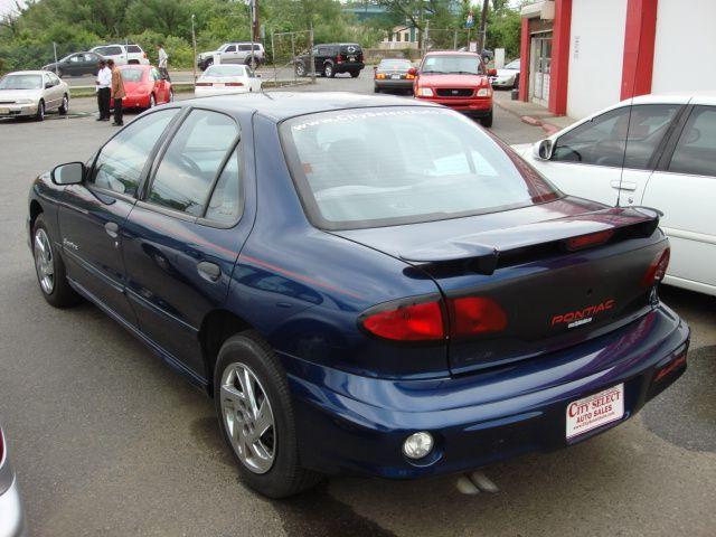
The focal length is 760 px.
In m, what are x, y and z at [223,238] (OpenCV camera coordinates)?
(-0.57, -0.13, 3.24)

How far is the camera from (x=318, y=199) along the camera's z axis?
10.2 ft

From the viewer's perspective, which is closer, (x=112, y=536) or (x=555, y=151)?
(x=112, y=536)

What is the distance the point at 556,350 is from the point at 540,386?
0.70 ft

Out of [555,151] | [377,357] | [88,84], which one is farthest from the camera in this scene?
[88,84]

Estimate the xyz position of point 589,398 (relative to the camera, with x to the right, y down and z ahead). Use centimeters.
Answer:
(84, 48, 278)

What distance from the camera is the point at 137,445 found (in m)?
3.63

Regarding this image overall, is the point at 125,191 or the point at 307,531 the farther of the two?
the point at 125,191

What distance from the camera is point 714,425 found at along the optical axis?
3.74 metres

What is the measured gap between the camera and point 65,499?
10.4 feet

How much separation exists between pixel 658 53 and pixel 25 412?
45.5ft

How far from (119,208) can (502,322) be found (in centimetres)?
239

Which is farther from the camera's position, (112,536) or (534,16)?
(534,16)

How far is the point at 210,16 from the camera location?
72000mm

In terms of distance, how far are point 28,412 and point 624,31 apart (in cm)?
1490

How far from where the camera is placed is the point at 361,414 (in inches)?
99.5

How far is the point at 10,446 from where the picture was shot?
364 cm

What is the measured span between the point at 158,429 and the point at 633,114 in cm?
403

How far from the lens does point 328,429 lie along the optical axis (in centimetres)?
262

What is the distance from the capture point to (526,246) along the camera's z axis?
2.66 m

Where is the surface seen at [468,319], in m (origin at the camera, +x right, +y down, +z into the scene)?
(0.38, 0.18, 2.61)

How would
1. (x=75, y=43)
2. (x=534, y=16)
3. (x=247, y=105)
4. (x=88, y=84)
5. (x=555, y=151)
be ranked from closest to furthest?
(x=247, y=105) < (x=555, y=151) < (x=534, y=16) < (x=88, y=84) < (x=75, y=43)

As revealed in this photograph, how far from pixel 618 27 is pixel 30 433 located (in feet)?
51.6
